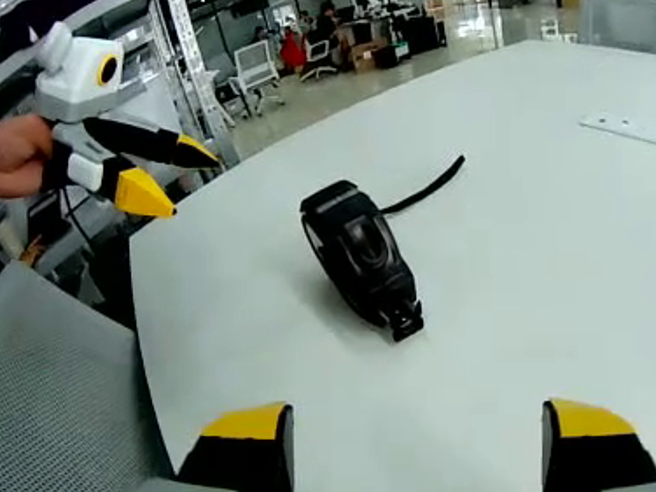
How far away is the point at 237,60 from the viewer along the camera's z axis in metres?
3.828

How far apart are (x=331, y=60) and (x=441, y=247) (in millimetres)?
5227

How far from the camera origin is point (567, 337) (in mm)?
191

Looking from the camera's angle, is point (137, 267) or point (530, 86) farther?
point (530, 86)

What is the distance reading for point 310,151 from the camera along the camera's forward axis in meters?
0.581

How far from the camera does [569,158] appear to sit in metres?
0.339

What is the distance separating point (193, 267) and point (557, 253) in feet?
1.250

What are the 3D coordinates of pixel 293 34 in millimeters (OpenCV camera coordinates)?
(-666, -3004, 4741)

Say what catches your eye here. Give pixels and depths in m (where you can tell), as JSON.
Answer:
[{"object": "tape measure", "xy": [357, 253], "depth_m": 0.233}, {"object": "grey mesh chair", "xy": [34, 464]}]

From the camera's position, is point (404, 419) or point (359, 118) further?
point (359, 118)

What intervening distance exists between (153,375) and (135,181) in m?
0.172

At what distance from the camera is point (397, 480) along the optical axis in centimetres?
16.9

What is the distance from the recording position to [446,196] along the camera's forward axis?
1.173 feet

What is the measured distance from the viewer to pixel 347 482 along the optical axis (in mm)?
178

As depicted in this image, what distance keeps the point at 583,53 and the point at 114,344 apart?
1.094 m

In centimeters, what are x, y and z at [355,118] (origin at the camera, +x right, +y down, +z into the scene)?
(4.5, -23.3, 65.1)

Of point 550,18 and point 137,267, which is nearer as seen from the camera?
point 137,267

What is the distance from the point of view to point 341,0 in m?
5.355
